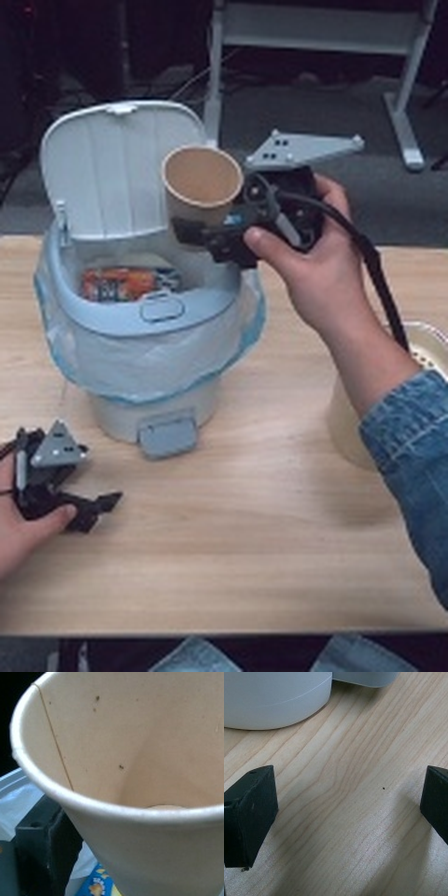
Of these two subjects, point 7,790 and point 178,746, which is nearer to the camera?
point 178,746

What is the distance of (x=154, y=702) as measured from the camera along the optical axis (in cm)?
9.2

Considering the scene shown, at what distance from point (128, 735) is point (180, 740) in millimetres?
21

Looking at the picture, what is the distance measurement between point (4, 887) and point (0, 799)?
174mm

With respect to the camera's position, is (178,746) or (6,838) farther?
(6,838)

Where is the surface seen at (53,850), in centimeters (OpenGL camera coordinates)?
(-1.5, -1.7, -7.1)

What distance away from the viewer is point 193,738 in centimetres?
9.6

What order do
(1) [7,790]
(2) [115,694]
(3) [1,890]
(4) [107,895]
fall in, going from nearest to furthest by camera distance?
(3) [1,890] → (2) [115,694] → (1) [7,790] → (4) [107,895]

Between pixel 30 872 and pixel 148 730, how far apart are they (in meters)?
0.062

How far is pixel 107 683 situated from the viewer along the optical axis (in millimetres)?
84

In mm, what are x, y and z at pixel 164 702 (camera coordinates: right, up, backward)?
(19, 29, -91)

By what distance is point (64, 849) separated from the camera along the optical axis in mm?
78

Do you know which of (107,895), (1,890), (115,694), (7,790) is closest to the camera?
(1,890)

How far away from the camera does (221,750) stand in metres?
0.090

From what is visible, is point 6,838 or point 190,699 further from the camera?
point 6,838

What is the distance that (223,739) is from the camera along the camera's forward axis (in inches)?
3.45

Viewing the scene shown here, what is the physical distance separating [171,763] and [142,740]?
0.062 ft

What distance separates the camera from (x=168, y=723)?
96mm

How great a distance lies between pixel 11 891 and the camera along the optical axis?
55mm

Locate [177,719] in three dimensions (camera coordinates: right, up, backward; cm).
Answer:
(2.4, 2.4, -9.4)

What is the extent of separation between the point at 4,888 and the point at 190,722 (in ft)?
0.247

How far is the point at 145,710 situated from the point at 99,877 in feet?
0.843

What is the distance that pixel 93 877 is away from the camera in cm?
31.3
